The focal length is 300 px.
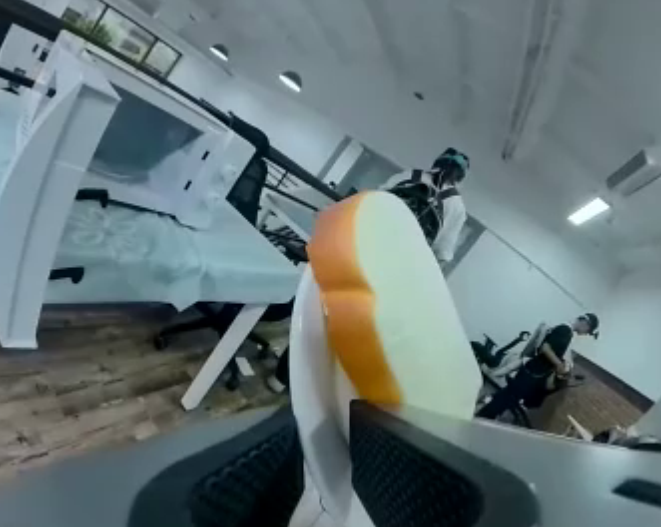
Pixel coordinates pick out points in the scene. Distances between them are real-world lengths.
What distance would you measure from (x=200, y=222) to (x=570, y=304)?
569.5cm

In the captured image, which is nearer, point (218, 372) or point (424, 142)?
point (218, 372)

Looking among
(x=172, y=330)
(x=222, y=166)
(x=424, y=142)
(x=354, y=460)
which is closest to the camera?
(x=354, y=460)

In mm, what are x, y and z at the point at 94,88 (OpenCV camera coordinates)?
(-148, -110, 143)

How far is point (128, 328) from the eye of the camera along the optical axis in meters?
1.187

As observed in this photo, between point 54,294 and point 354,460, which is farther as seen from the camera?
point 54,294

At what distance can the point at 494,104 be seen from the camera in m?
3.811

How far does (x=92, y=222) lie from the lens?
43.4cm

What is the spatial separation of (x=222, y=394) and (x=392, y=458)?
1348mm

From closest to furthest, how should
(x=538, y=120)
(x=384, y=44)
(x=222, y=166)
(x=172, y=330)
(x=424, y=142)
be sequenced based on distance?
(x=222, y=166) < (x=172, y=330) < (x=538, y=120) < (x=384, y=44) < (x=424, y=142)

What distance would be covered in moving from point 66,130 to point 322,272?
0.617 feet

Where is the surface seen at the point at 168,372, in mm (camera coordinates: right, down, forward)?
(-679, 462, 1138)

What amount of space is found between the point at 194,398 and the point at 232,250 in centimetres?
68.3

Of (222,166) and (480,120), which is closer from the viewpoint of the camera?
(222,166)

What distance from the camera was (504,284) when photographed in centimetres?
477.3

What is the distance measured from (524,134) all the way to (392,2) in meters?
2.557

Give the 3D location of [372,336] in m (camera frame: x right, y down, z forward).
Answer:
(0.016, 0.028, 0.113)

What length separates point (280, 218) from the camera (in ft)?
5.930

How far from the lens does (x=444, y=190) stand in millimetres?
1329

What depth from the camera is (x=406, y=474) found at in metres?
0.081

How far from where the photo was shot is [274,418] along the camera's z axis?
9.8 centimetres

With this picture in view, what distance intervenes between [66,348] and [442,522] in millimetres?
1326

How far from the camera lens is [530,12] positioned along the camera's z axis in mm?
1868
